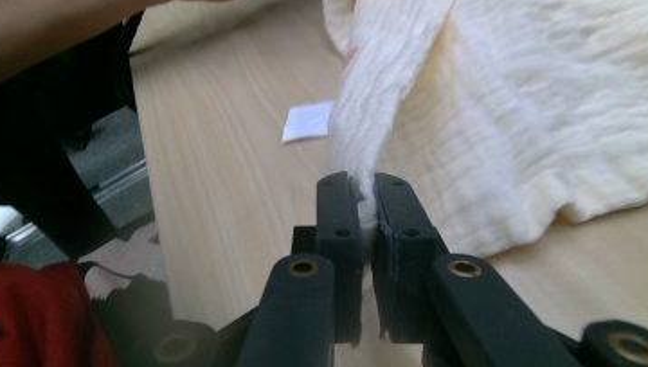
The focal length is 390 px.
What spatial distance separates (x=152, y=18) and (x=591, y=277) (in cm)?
42.8

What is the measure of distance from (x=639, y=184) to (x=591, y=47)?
0.079m

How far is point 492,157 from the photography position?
0.162 meters

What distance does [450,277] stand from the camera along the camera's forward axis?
66 millimetres

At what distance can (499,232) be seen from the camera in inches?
5.42

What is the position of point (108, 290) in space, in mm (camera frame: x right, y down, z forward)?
(-162, 81, 294)

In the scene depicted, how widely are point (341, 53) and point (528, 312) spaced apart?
0.744 feet

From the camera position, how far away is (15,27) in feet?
0.944

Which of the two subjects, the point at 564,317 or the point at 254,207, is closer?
the point at 564,317

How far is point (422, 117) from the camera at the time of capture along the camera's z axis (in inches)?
7.28

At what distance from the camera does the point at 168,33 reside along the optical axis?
14.23 inches

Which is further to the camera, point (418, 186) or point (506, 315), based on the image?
point (418, 186)

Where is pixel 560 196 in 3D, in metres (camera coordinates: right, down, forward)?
(0.089, 0.005, 0.146)

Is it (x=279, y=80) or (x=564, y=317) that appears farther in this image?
(x=279, y=80)

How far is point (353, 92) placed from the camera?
16.5cm

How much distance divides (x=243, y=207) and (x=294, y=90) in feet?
0.289

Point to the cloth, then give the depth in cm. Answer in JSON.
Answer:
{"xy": [521, 81], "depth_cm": 17.9}

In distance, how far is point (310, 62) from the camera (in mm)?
261
